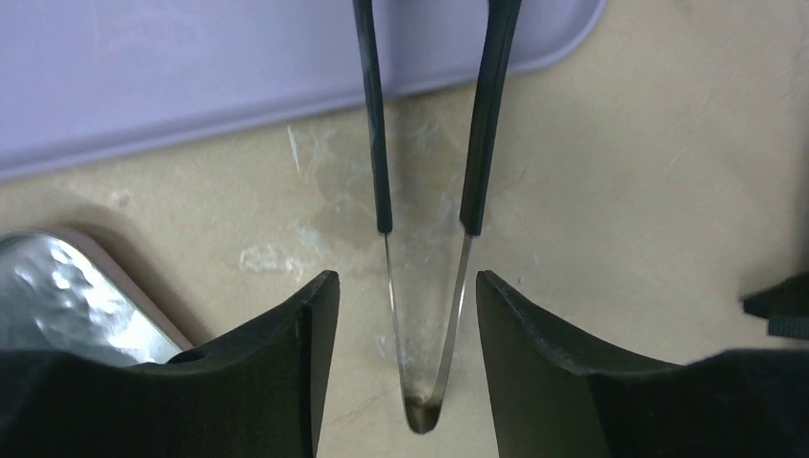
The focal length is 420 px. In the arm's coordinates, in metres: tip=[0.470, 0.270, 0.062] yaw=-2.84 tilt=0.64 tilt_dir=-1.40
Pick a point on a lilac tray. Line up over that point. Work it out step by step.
Lilac tray: at (138, 75)
Where the gripper would land: (399, 244)
Gap right in the picture ~ -0.100 m
Gap up in the picture ~ 0.072 m
Picture right, in the arm's axes = (cos(yaw), sin(yaw)) = (cos(-2.84), sin(-2.84)) = (-0.955, -0.297)
Picture up, in the arm's axes = (-sin(yaw), cos(yaw)) = (0.297, -0.955)
Move = gap right * picture right + gap up * picture up = -0.100 * (-0.955, -0.297) + 0.072 * (0.297, -0.955) = (0.117, -0.039) m
New position = tip + move = (0.470, 0.270) + (0.117, -0.039) = (0.587, 0.231) m
Distance to move = sqrt(0.117**2 + (-0.039)**2) = 0.123 m
Already lined up (within 0.02 m)? 0.123 >= 0.02, so no
